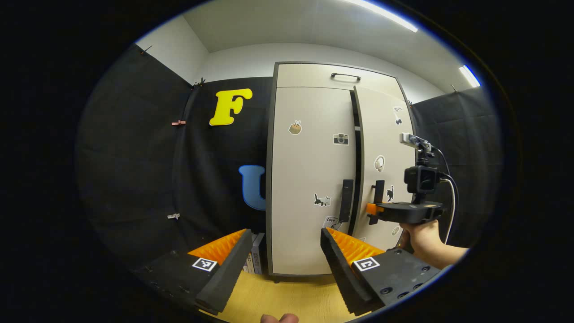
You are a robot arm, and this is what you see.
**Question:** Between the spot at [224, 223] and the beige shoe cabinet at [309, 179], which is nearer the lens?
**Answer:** the beige shoe cabinet at [309, 179]

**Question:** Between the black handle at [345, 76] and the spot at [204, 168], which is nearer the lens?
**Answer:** the black handle at [345, 76]

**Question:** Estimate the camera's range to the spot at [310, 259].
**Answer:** around 42.6 cm

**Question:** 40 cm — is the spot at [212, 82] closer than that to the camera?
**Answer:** no

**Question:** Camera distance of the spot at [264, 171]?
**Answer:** around 82.8 cm

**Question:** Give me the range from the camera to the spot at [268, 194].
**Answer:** around 42.3 cm

